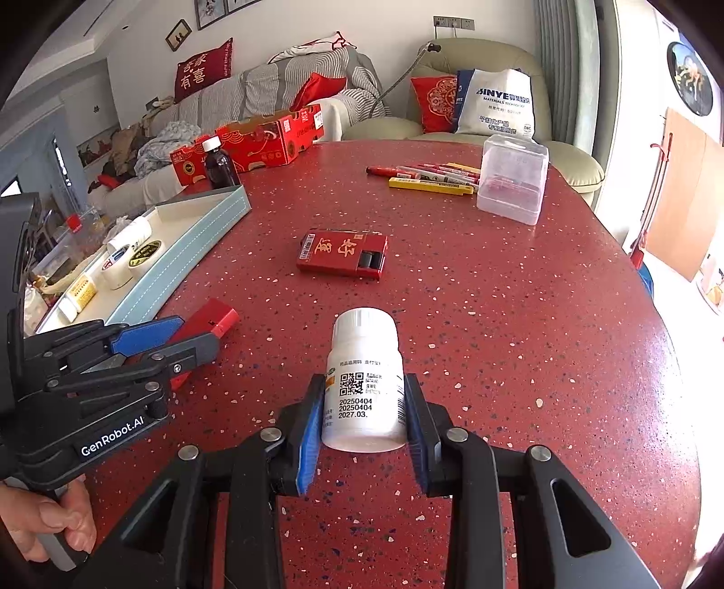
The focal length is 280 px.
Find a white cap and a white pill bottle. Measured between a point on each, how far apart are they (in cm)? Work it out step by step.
White cap: pixel (365, 321), depth ≈ 11.6 cm
White pill bottle: pixel (365, 385), depth ≈ 9.6 cm
Offset across the image ≈ 2.2 cm
Depth offset = 11.6 - 9.6 = 2.0 cm
Distance = sqrt(offset across the image^2 + depth offset^2) = sqrt(2.2^2 + 2.0^2) = 3.0 cm
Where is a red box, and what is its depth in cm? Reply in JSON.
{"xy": [328, 250], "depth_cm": 20.7}
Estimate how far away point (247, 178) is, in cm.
42.6
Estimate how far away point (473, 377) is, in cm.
14.0
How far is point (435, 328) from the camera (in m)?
0.165
